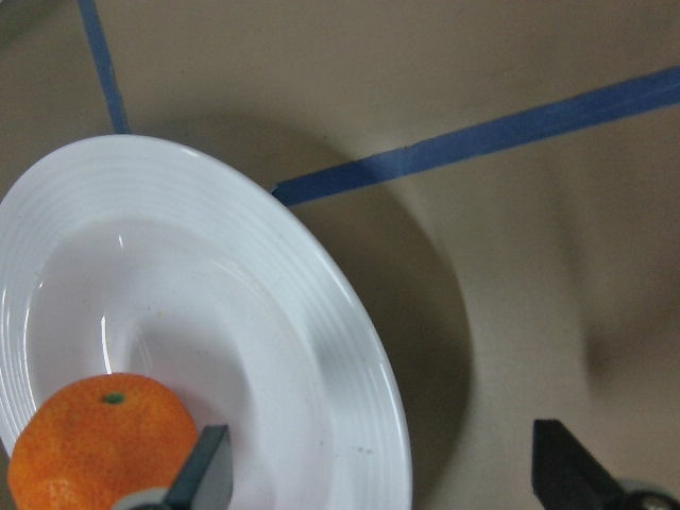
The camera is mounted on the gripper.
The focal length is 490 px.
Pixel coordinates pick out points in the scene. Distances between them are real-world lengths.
direct distance the point at column 20, row 167–the point at column 340, row 205 ... 18.3 centimetres
the point at column 393, row 239 depth from viewpoint ... 17.7 centimetres
the point at column 20, row 167-the point at column 583, row 318 closer to camera ... The point at column 583, row 318
the point at column 614, row 82 ↔ the point at column 583, row 318 distance ... 7.1 centimetres
